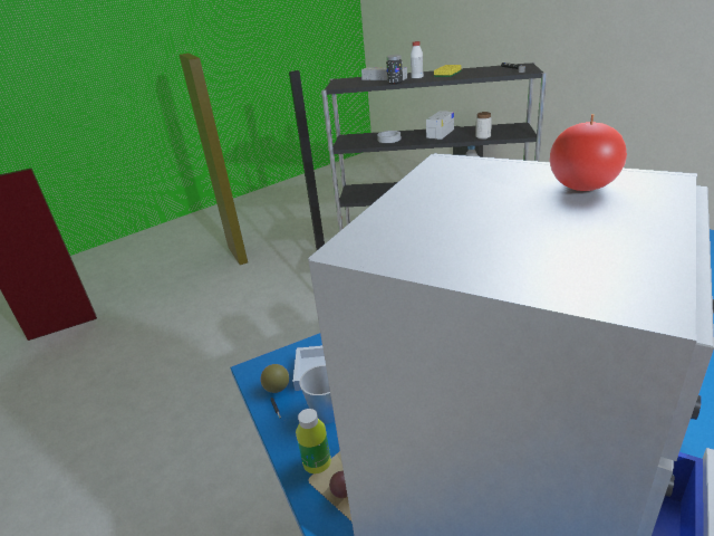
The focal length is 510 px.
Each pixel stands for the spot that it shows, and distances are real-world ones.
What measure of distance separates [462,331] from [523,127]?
194.6 centimetres

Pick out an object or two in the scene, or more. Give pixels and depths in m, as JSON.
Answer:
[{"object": "ball", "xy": [275, 377], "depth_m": 0.987}, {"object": "bottle", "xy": [312, 442], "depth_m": 0.804}, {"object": "cup", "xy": [318, 385], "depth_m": 0.963}]

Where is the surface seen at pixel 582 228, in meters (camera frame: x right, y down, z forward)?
(0.205, -0.036, 0.460)

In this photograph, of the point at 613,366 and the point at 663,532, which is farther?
the point at 663,532

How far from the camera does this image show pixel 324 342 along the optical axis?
50.3 cm

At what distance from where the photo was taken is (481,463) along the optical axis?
1.563 feet

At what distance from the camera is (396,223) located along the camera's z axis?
50.5cm

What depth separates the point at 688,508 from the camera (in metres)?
0.667

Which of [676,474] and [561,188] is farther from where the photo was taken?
[676,474]

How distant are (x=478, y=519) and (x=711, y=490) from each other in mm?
329

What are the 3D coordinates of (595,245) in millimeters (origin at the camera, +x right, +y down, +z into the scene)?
(203, -20, 433)

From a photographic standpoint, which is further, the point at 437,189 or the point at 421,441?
the point at 437,189

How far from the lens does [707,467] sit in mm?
652

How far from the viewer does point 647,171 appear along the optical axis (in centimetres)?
55.6

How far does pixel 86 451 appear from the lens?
213.6 centimetres

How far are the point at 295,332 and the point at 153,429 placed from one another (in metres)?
0.831

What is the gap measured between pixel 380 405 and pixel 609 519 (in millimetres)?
219

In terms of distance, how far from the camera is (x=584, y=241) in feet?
1.441
